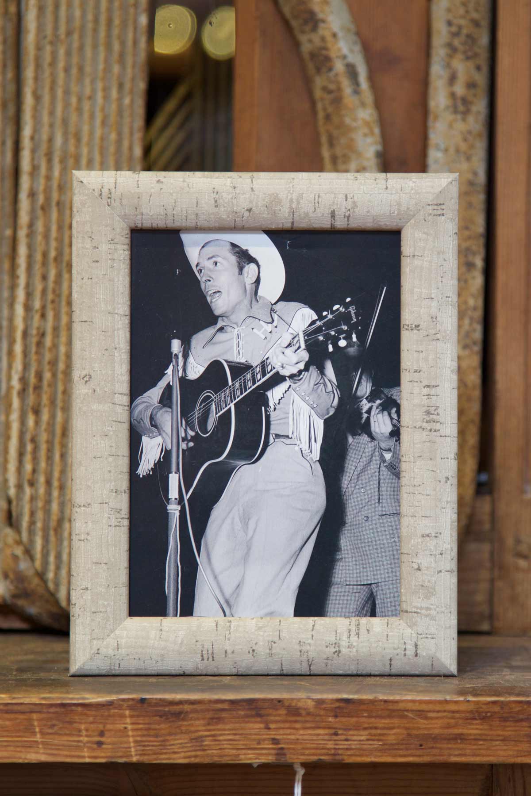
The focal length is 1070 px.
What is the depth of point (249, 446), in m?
0.49
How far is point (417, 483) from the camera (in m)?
0.49
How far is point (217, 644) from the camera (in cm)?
48.1
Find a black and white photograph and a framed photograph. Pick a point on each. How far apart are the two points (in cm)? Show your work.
Black and white photograph: pixel (266, 424), depth ~ 49.4 cm
Framed photograph: pixel (265, 422), depth ~ 49.4 cm
Gap in the image plane ~ 0.1 cm
Depth gap = 49.4 - 49.4 = 0.0 cm
Straight-line distance = sqrt(gap in the image plane**2 + depth gap**2) = sqrt(0.1**2 + 0.0**2) = 0.1 cm
